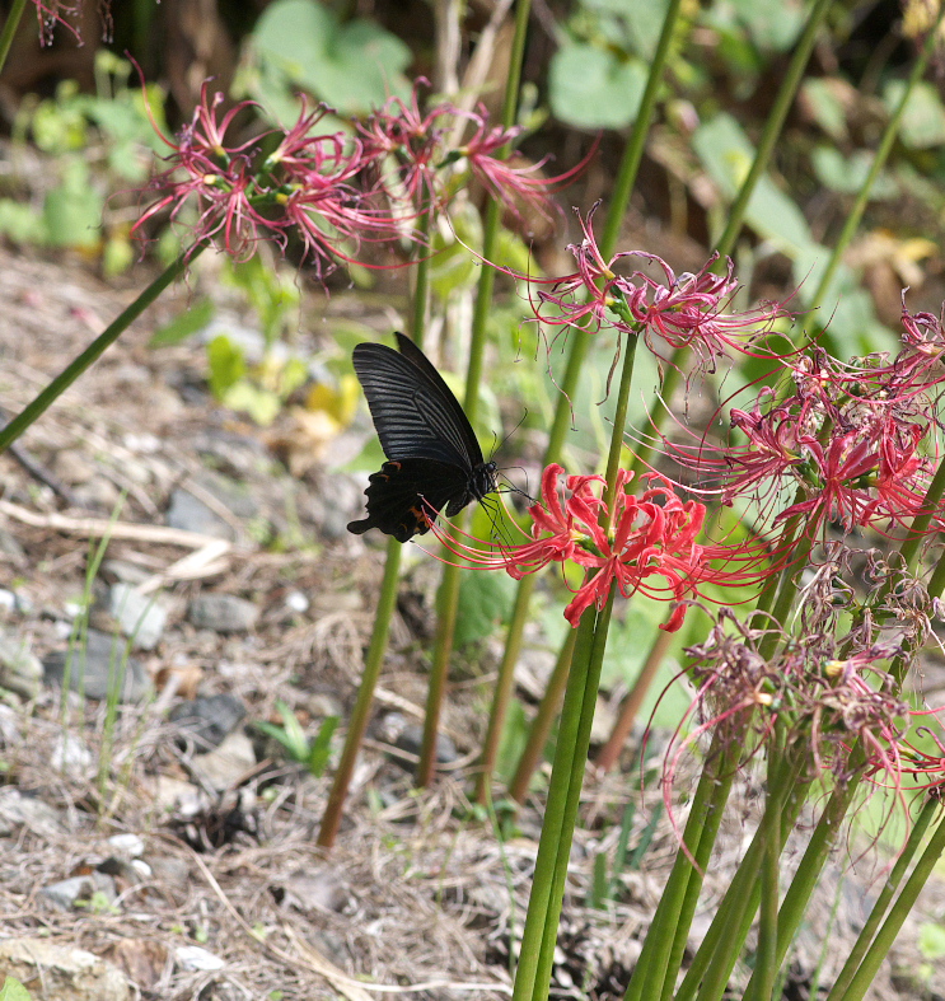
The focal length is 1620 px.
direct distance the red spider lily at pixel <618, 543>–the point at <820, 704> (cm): 9.2
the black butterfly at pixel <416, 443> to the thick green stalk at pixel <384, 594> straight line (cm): 18.7
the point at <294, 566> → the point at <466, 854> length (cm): 32.9
